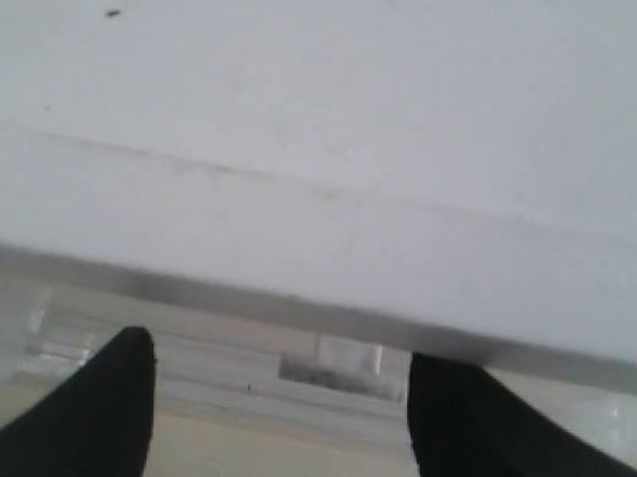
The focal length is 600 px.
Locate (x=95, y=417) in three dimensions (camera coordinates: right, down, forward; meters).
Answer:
(-0.031, 0.024, 0.084)

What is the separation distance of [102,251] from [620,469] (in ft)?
0.26

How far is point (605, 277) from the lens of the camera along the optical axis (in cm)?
10.4

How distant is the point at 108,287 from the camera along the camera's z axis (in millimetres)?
106

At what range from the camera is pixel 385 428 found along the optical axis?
317mm

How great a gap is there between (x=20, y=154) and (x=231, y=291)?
0.146 feet

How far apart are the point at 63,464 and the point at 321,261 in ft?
0.16

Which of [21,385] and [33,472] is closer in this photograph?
[33,472]

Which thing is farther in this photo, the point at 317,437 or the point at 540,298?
the point at 317,437

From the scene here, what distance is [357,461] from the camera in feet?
1.02

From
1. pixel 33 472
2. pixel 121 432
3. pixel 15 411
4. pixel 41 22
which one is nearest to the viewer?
pixel 33 472

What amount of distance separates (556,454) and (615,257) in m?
0.04

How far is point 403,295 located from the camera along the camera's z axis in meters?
0.10

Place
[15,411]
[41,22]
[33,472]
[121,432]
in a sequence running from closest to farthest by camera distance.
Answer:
1. [33,472]
2. [121,432]
3. [41,22]
4. [15,411]

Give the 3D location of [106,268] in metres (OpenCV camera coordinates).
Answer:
(-0.035, 0.005, 0.101)

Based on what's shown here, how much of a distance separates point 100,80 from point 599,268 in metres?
0.10

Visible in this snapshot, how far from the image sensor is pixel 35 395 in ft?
1.02

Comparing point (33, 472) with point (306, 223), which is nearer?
point (33, 472)

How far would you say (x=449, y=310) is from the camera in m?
0.10

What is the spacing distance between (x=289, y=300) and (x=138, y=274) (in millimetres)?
26

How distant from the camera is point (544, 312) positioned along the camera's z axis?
101 mm

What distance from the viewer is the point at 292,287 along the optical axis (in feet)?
0.33

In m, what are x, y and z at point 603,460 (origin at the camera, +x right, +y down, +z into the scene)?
(0.034, 0.026, 0.077)
